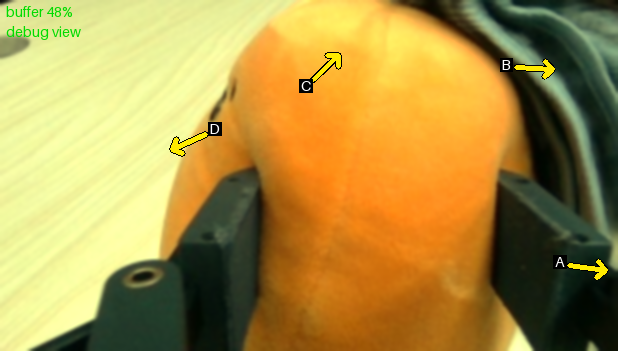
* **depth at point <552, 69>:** 4.2 in
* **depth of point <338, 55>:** 3.3 in
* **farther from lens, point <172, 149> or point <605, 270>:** point <172, 149>
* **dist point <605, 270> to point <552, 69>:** 2.4 in
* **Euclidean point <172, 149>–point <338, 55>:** 8.4 in
